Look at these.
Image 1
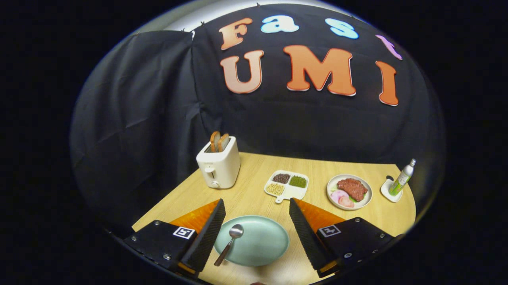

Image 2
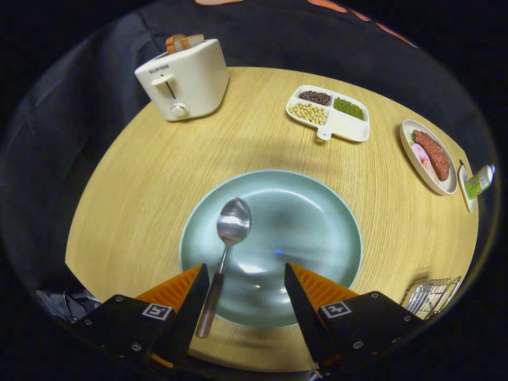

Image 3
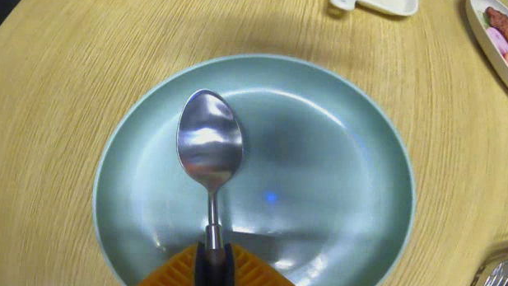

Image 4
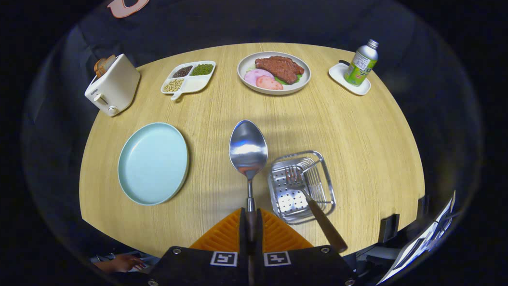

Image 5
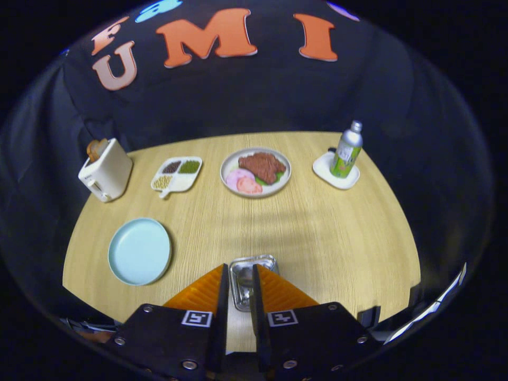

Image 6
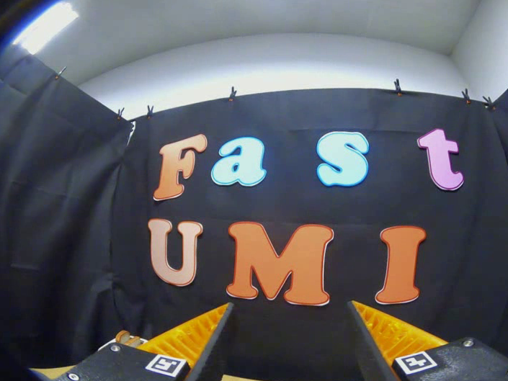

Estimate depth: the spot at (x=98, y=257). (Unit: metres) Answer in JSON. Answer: {"answer_m": 0.944}
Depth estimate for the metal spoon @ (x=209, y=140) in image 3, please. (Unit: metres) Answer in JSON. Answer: {"answer_m": 0.171}
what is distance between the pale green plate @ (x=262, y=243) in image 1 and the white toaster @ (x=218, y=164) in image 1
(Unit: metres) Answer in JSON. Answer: {"answer_m": 0.344}
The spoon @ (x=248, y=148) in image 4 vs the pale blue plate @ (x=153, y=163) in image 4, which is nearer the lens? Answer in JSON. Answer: {"answer": "spoon"}
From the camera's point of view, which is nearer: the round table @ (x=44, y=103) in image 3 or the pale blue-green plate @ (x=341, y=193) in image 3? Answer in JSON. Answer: {"answer": "pale blue-green plate"}
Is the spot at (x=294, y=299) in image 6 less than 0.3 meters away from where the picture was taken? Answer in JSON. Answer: {"answer": false}
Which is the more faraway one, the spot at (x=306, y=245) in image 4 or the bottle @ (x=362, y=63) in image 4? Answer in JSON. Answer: {"answer": "bottle @ (x=362, y=63) in image 4"}
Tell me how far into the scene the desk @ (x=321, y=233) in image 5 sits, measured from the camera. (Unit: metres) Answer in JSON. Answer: {"answer_m": 0.377}
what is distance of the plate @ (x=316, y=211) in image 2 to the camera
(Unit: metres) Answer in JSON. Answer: {"answer_m": 0.208}
